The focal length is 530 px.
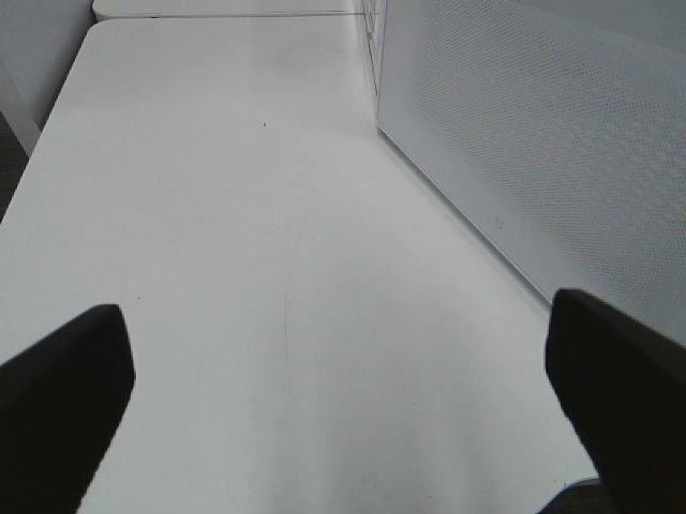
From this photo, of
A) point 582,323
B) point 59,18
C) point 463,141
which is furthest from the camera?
point 59,18

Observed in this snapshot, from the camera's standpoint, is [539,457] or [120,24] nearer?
[539,457]

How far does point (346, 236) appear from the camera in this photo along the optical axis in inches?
18.06

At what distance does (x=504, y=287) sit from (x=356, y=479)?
0.189 meters

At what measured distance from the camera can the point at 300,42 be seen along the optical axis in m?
0.657

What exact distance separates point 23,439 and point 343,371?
12.17 inches

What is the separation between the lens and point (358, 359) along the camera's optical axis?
384mm

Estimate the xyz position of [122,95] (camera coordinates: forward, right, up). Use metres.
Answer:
(0.584, -0.239, 0.151)

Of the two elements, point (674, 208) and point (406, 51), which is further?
point (406, 51)

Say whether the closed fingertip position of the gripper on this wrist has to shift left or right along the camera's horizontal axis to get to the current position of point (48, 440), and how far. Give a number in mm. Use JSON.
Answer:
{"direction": "left", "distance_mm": 48}

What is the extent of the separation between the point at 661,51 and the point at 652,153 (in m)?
0.053

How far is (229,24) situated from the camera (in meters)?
0.684

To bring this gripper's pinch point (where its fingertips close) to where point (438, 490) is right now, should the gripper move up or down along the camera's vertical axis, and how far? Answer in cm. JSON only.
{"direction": "down", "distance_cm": 12.7}

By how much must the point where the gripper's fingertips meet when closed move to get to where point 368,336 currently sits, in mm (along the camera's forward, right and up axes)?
(276, 20, -46)

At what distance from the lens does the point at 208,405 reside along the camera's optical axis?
36.2cm

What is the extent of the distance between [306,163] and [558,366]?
419 millimetres

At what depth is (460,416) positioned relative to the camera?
1.178 ft

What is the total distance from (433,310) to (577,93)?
186 millimetres

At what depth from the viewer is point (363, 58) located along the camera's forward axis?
25.03 inches

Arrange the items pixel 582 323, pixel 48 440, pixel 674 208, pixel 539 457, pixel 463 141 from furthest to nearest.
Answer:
pixel 463 141 → pixel 539 457 → pixel 674 208 → pixel 582 323 → pixel 48 440

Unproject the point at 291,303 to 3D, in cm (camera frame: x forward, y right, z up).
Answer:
(41.5, -3.9, -5.5)

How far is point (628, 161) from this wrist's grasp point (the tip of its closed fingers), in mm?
250

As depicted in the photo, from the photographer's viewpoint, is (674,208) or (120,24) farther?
(120,24)

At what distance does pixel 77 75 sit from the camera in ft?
1.991

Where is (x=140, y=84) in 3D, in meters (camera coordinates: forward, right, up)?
(0.599, -0.225, 0.168)

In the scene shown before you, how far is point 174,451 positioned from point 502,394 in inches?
8.75

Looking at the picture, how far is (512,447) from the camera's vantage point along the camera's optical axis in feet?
1.137
